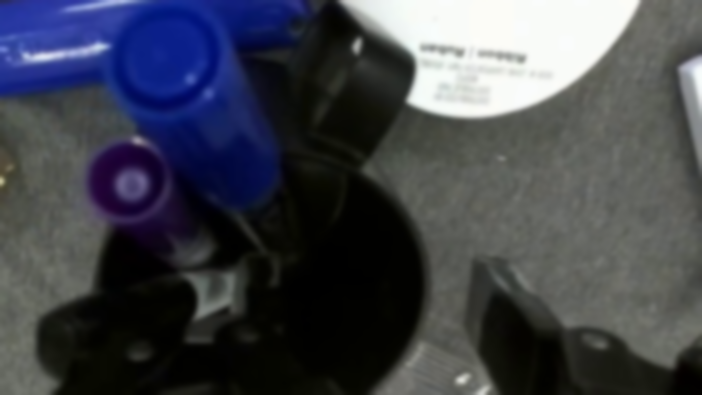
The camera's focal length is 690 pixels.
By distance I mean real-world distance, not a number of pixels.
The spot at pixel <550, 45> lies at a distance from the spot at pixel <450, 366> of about 15.0 cm.
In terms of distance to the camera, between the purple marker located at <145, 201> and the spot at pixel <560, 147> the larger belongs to the spot at pixel <560, 147>.
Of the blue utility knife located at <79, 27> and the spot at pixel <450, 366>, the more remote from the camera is the spot at pixel <450, 366>.
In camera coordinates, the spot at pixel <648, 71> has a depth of 27.3 cm.
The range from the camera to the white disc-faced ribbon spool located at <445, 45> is 23.4 cm.
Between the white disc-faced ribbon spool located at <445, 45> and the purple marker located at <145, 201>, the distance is 13.3 cm.
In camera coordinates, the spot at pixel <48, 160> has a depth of 24.7 cm.
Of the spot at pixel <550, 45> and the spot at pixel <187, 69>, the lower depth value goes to the spot at pixel <187, 69>.
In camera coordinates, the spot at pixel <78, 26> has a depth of 21.5 cm.
